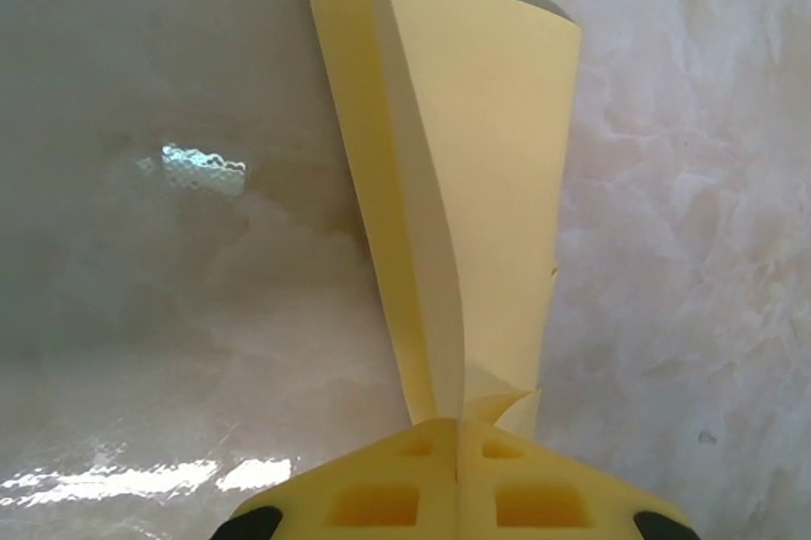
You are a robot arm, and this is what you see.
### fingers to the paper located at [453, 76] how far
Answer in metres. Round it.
Around 0.08 m to the paper.

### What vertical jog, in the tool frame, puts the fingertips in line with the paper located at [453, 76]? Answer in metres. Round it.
It's 0.05 m up.

